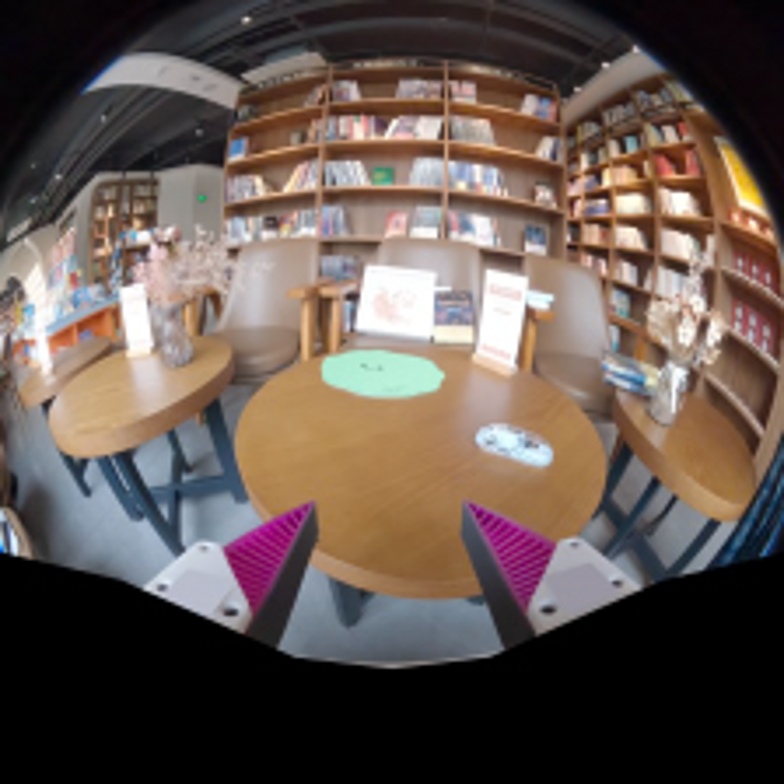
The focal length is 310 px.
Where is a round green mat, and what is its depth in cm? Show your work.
Location: (383, 372)
Edge pixels: (323, 374), (442, 374)
Size in pixels = 442 - 323 = 119 px
Real size ≈ 24.4 cm
Distance = focal length * real size / size in pixels = 310 * 24.4 / 119 = 63.6 cm
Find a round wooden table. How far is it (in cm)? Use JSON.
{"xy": [351, 474], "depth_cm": 36.3}
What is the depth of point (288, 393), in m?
0.529
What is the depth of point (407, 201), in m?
2.037
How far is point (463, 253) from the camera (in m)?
1.200
